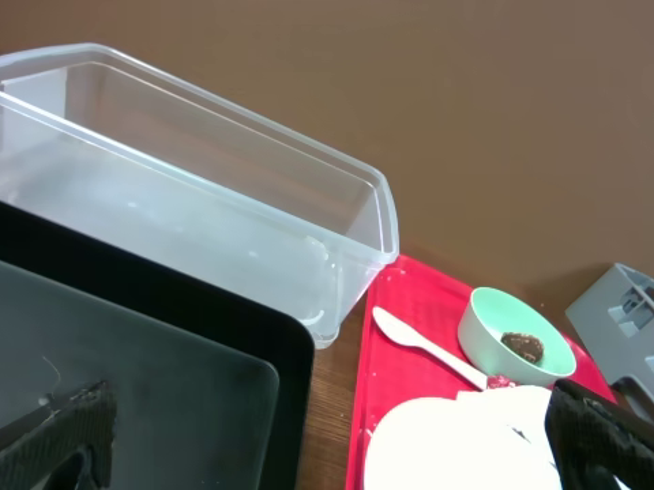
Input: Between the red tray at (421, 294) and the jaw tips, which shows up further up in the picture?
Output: the red tray at (421, 294)
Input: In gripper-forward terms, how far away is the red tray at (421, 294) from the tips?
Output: 36.1 centimeters
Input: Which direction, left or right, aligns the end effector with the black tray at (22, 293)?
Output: left
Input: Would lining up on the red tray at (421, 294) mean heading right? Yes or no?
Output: yes
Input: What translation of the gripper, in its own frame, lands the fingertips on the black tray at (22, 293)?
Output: left: 20.1 centimeters, down: 7.8 centimeters and forward: 16.7 centimeters
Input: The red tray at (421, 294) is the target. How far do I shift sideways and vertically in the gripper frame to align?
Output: right: 9.7 centimeters and down: 20.0 centimeters
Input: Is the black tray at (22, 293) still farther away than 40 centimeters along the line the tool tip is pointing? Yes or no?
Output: no
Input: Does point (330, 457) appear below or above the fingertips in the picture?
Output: below
